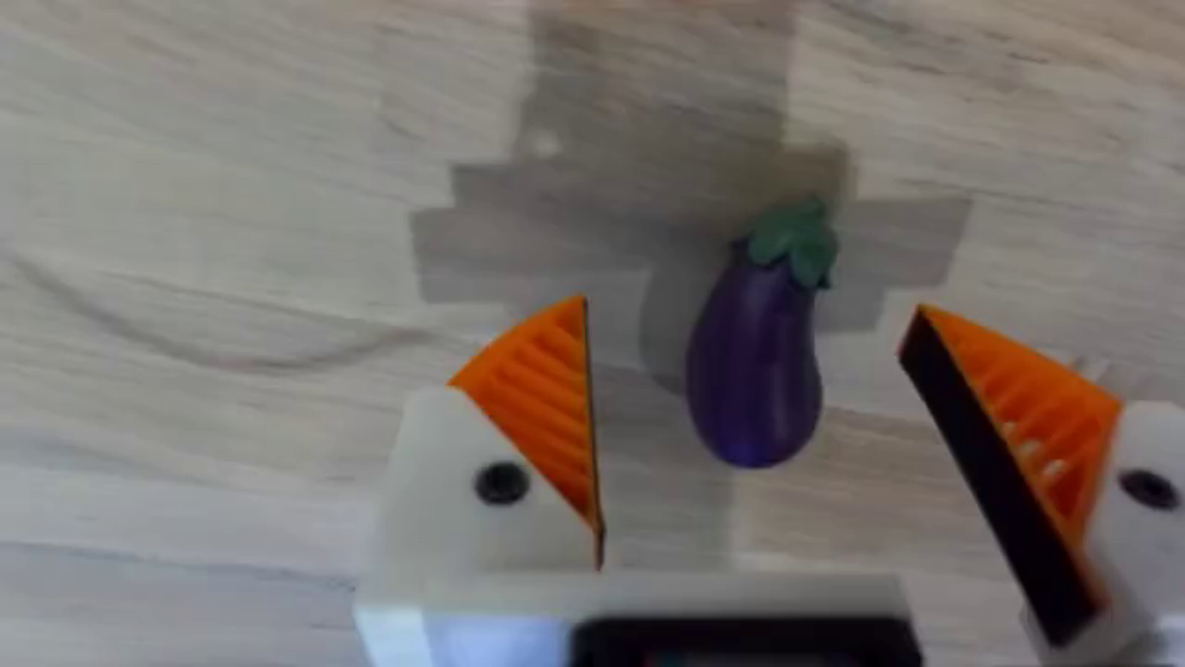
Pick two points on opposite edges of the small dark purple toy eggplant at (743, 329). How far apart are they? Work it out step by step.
Actual size ≈ 3.5 cm
Opposite edges: (694, 325), (812, 336)
Apparent size = √((812 − 694)² + (336 − 325)²) = 119 px
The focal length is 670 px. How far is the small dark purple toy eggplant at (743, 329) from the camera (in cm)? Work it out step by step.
Distance = focal length × actual size ÷ apparent size = 670 × 3.5 ÷ 119 = 19.7 cm
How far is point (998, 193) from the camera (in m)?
0.22
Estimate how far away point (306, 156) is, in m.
0.20
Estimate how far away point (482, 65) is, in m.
0.19
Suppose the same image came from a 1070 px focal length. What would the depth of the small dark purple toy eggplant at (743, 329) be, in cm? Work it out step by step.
Distance = focal length × actual size ÷ apparent size = 1070 × 3.5 ÷ 119 = 31.5 cm
